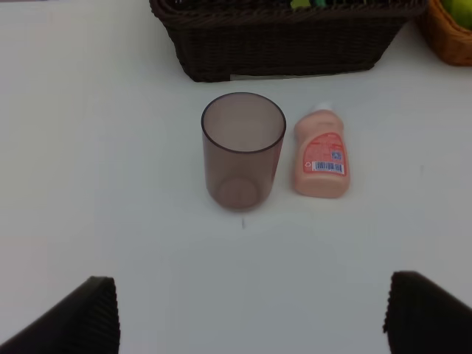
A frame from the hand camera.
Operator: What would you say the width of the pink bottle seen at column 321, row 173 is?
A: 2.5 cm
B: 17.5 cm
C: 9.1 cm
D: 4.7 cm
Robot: D: 4.7 cm
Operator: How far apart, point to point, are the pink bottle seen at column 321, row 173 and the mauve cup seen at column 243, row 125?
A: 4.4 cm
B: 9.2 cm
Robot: B: 9.2 cm
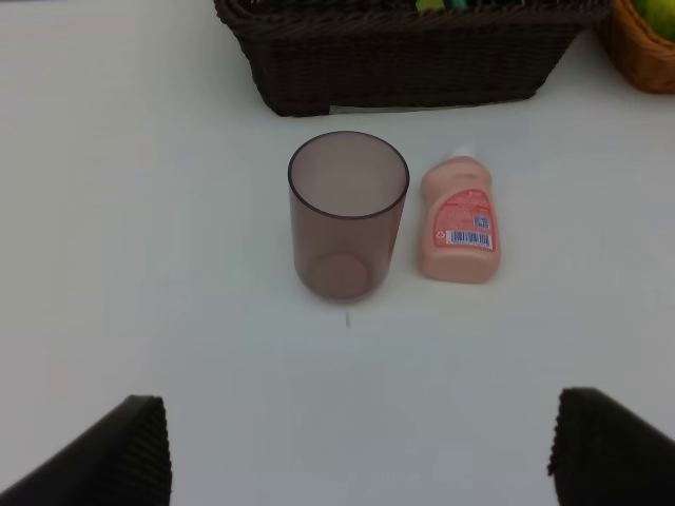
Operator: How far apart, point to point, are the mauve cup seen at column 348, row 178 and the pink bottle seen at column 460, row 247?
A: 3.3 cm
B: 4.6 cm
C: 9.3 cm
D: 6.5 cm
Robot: C: 9.3 cm
